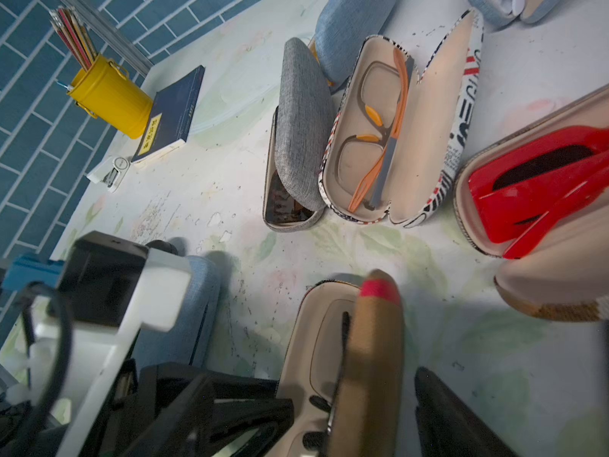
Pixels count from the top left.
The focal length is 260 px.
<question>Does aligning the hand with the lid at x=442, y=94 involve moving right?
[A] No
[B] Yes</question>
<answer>[B] Yes</answer>
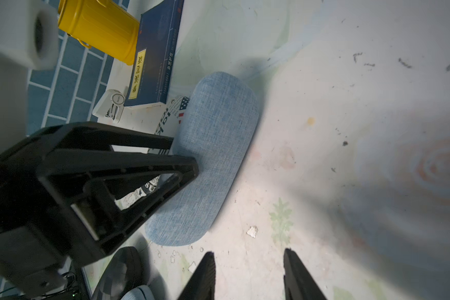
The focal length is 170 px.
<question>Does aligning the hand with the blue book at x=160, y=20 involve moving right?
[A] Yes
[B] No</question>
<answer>[B] No</answer>
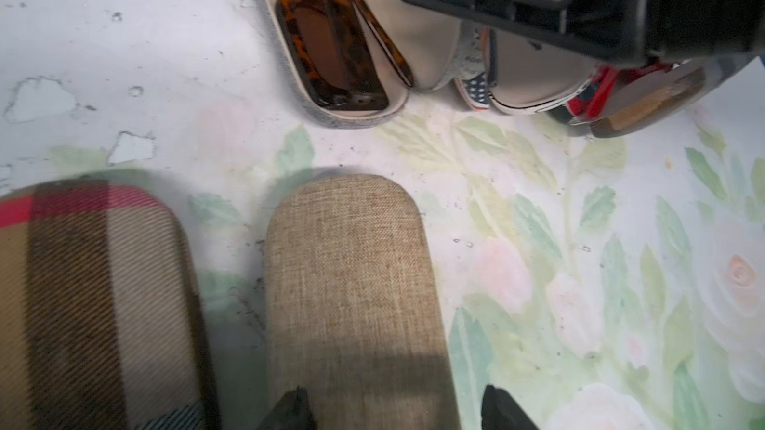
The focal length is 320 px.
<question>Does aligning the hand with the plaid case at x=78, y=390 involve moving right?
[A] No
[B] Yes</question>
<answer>[A] No</answer>
